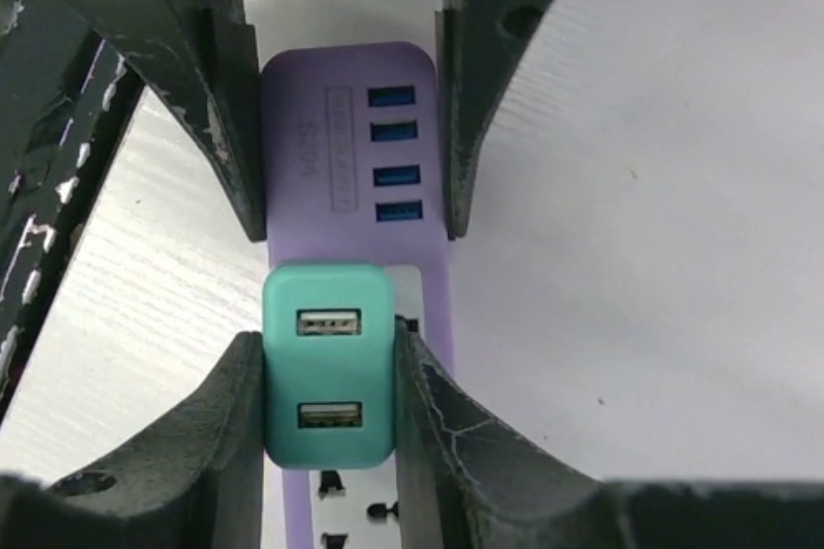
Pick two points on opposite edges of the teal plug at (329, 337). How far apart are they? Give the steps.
Real size ≈ 3.9 cm
Endpoints: (329, 264), (329, 470)
Size in the image = 470 - 264 = 206 px
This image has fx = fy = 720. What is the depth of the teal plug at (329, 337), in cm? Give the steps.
Depth = focal length * real size / size in the image = 720 * 3.9 / 206 = 13.6 cm
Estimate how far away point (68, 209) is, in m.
0.232
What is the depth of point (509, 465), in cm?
7.9
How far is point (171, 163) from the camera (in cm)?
22.9
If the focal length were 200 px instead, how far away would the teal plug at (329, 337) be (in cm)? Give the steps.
Depth = focal length * real size / size in the image = 200 * 3.9 / 206 = 3.8 cm
